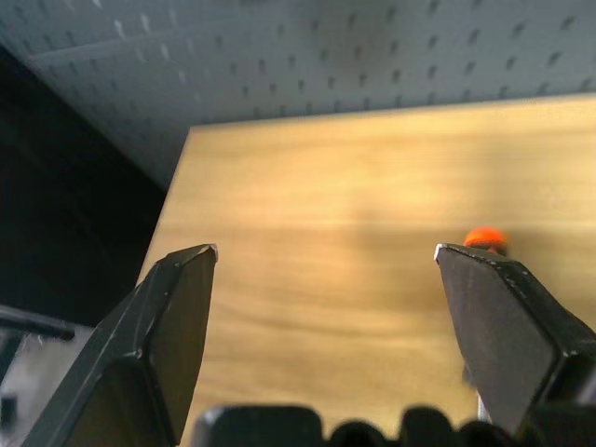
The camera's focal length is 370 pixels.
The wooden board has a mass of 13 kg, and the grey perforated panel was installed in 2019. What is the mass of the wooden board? The wooden board has a mass of 13 kg.
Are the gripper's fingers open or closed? They are open.
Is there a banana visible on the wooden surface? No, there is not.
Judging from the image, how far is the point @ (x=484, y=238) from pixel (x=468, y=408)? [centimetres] Straight line: 9.4 cm.
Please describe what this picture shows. Two dark gripper fingers are held apart above a light wooden surface, with a small orange-topped object partly hidden behind the right finger and a grey perforated panel in the background.
